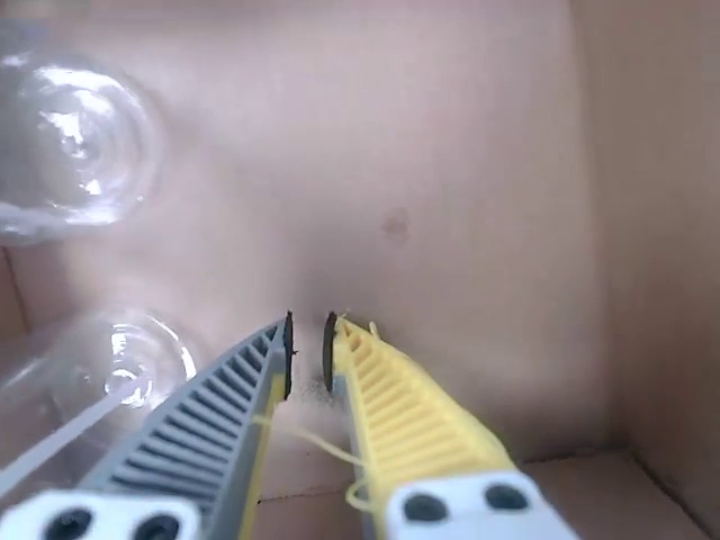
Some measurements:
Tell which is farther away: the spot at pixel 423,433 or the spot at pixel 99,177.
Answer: the spot at pixel 99,177
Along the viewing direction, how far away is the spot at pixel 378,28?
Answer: 4.9 in
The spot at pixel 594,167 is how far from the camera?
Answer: 5.0 in
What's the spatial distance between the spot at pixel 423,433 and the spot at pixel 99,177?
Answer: 4.0 in
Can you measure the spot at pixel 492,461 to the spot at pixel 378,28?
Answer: 3.9 in
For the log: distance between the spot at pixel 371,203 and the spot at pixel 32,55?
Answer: 3.7 in
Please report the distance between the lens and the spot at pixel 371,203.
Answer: 5.1 in
